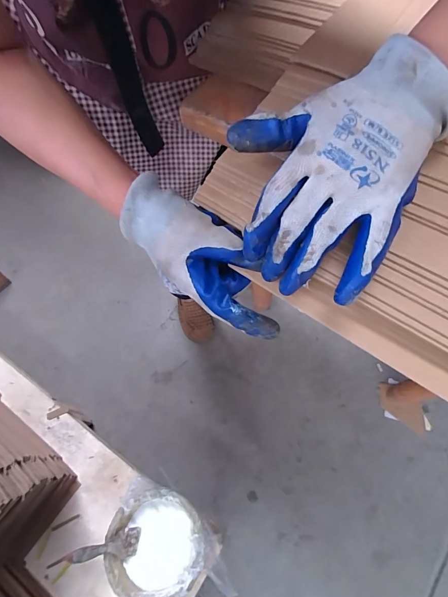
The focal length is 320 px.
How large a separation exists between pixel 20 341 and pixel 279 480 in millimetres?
908

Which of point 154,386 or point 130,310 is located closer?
point 154,386

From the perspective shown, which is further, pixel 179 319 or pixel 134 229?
pixel 179 319

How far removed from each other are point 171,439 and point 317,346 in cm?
51.7

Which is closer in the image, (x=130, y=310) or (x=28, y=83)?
(x=28, y=83)

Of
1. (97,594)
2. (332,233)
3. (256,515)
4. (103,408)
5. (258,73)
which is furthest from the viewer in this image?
(103,408)

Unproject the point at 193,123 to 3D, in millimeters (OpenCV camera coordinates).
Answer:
(-35, -199, 368)

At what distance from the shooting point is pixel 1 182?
4.594 ft

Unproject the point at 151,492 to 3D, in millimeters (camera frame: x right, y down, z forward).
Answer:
(-152, 408, 675)

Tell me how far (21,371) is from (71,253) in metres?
0.513

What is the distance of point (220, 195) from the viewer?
28.1 centimetres

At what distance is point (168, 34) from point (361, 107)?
1.036ft

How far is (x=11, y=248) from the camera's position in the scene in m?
1.257

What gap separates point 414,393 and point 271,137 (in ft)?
2.552

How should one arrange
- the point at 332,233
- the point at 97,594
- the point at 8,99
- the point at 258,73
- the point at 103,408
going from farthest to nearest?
1. the point at 103,408
2. the point at 97,594
3. the point at 258,73
4. the point at 8,99
5. the point at 332,233

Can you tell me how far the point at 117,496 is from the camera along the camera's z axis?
2.419 ft

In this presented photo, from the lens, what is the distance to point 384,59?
8.33 inches

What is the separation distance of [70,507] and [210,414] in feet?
1.299

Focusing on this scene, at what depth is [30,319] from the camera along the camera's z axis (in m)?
1.122

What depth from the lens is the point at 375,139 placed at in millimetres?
205

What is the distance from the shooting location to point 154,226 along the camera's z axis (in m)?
0.270

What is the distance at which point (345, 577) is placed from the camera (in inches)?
29.83

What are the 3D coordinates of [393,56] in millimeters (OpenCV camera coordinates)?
(109, -156, 207)
